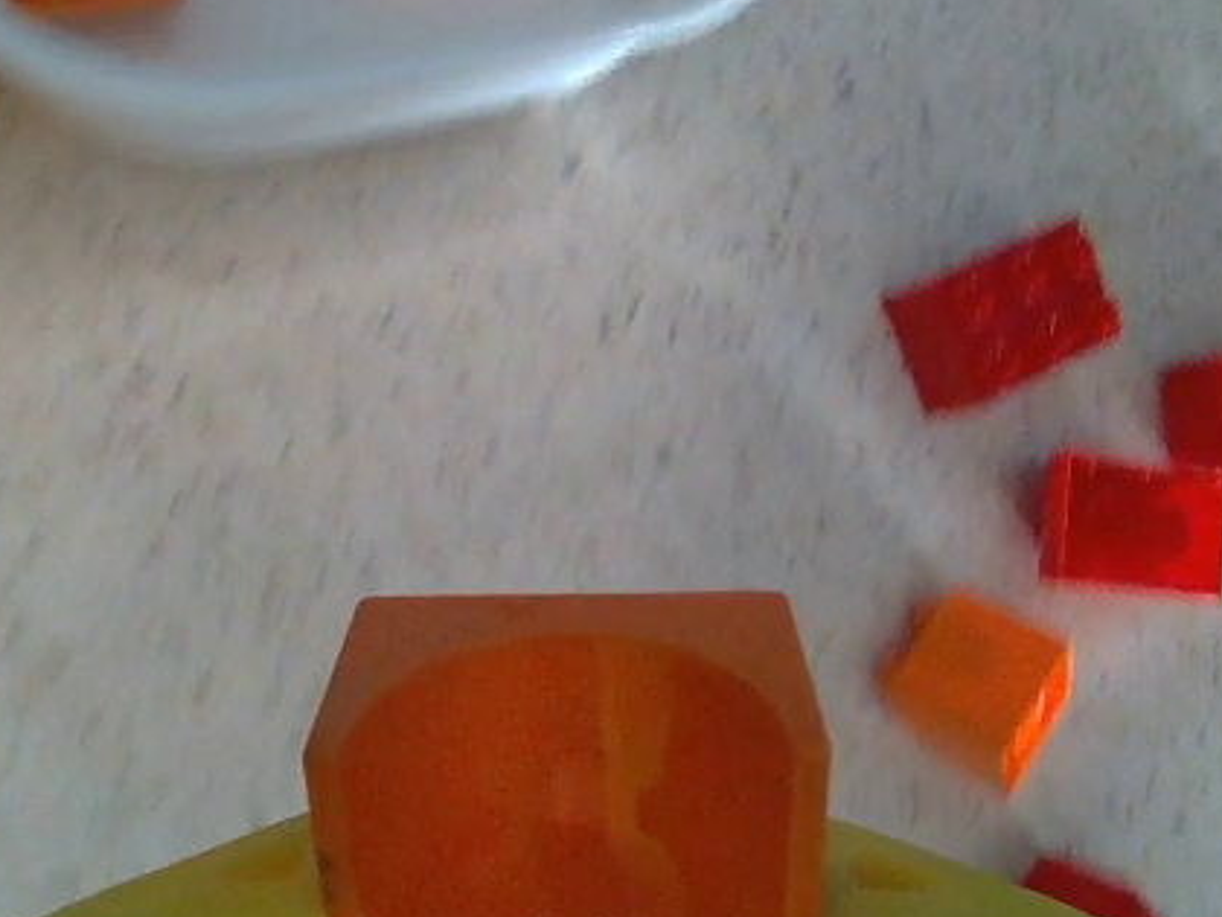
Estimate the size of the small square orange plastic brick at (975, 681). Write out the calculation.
True size ≈ 3.5 cm
Opposite edges: (910, 644), (1052, 725)
Size in the image = √((1052 - 910)² + (725 - 644)²) = 163 px
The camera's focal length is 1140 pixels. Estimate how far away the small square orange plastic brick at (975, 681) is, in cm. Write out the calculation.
Depth = focal length × true size / size in the image = 1140 × 3.5 / 163 = 24.5 cm
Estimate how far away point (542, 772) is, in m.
0.072
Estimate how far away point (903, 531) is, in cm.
27.2
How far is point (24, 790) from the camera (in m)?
0.214
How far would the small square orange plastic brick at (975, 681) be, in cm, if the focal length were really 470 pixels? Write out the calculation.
Depth = focal length × true size / size in the image = 470 × 3.5 / 163 = 10.1 cm
